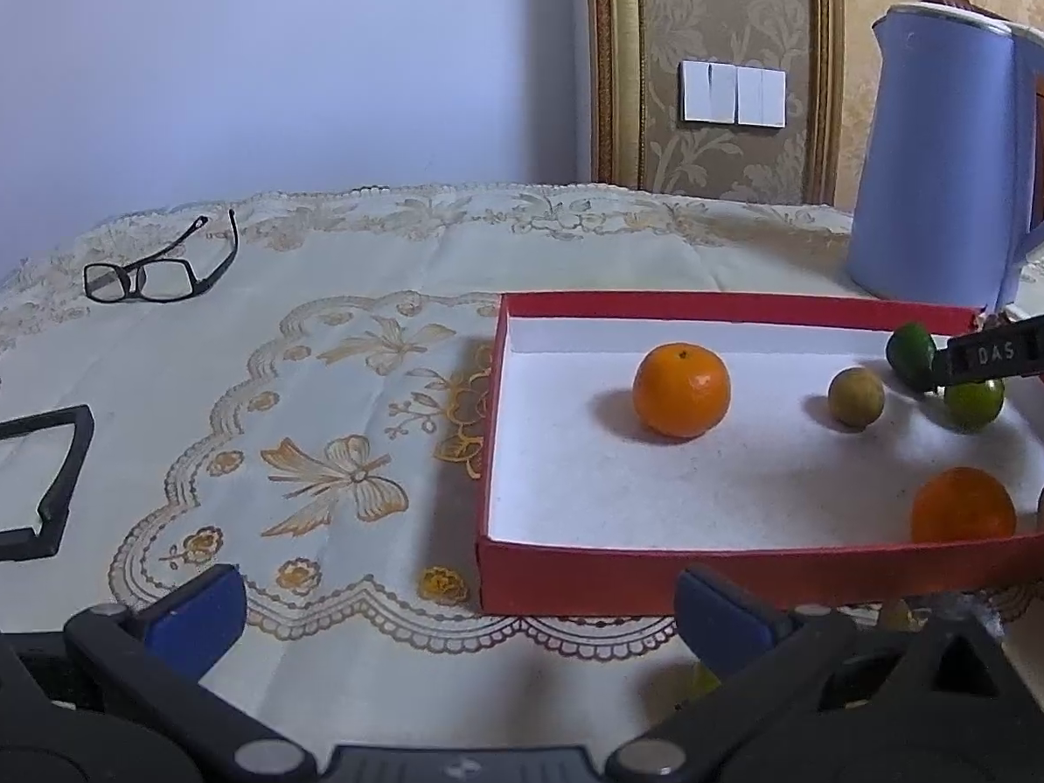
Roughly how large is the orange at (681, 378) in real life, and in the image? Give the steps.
True size ≈ 4.2 cm
Edge pixels: (681, 343), (681, 438)
Size in the image = 438 - 343 = 95 px
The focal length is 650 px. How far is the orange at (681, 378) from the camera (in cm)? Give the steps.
Depth = focal length · true size / size in the image = 650 · 4.2 / 95 = 28.7 cm
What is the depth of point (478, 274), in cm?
46.3
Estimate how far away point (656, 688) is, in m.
0.179
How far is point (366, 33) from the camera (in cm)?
84.8
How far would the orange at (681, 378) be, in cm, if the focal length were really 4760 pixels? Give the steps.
Depth = focal length · true size / size in the image = 4760 · 4.2 / 95 = 210.4 cm
